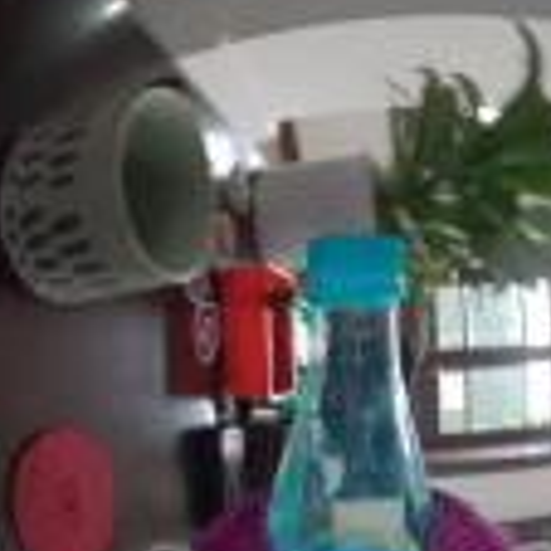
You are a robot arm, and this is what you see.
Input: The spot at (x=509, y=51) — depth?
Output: 98.0 cm
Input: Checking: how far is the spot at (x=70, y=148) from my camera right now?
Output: 16.5 cm
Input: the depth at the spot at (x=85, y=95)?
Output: 23.5 cm
